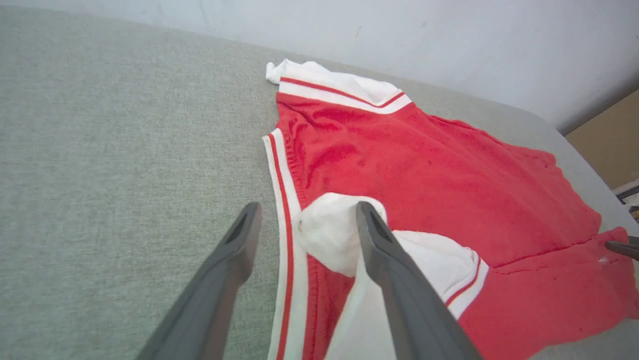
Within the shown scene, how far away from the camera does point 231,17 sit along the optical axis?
39.0cm

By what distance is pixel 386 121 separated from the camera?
24.6 centimetres

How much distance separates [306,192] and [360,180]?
47 mm

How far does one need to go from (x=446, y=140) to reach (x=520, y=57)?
54.6 centimetres

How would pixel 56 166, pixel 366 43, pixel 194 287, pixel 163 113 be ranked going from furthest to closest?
pixel 366 43 > pixel 163 113 > pixel 56 166 > pixel 194 287

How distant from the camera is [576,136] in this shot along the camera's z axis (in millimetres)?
880

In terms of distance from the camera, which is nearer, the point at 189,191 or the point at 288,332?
the point at 288,332

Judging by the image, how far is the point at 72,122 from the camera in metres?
0.155

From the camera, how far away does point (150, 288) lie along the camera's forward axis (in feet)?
0.388

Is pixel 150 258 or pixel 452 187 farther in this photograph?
pixel 452 187

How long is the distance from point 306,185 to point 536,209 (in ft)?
0.876

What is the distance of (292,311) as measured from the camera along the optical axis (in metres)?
0.133

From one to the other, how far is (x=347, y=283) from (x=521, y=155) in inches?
13.36

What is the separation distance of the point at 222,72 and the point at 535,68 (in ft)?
2.682

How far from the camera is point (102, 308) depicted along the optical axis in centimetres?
10.9

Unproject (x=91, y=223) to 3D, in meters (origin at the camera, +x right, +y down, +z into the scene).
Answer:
(-0.119, 0.027, 0.126)

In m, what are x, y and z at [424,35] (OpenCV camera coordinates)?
(0.215, -0.278, 0.490)

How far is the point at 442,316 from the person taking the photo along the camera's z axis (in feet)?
0.185

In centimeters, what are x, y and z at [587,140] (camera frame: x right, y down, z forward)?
(98.7, -11.9, 85.0)

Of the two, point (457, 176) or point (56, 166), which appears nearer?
point (56, 166)

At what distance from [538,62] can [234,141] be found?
0.827 meters

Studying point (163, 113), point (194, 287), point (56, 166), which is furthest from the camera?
point (163, 113)

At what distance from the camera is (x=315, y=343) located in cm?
12.5
